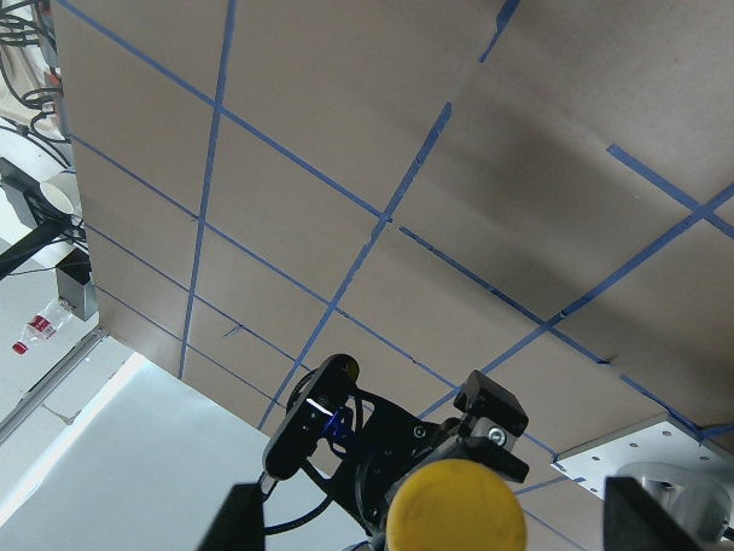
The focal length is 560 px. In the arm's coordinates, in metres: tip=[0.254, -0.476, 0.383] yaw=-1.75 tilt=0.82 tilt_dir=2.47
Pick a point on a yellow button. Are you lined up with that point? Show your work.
Yellow button: at (454, 525)
Spot straight below the gripper: (646, 9)
Error right in the picture: about 0.010 m, after correcting for the viewing angle (in raw pixels, the point is left of the landing spot)
Error up in the picture: about -0.009 m
Picture right, in the arm's axes = (cos(yaw), sin(yaw)) = (cos(-1.75), sin(-1.75)) = (-0.178, -0.984)
Picture up, in the arm's axes = (-sin(yaw), cos(yaw)) = (0.984, -0.178)
Move = error right * picture right + error up * picture up = 0.010 * (-0.178, -0.984) + (-0.009) * (0.984, -0.178) = (-0.011, -0.008) m
New position = tip + move = (0.254, -0.476) + (-0.011, -0.008) = (0.243, -0.484) m
Distance to move = sqrt((-0.011)^2 + (-0.008)^2) = 0.014 m
Lined up (within 0.02 m)? 0.014 < 0.02, so yes
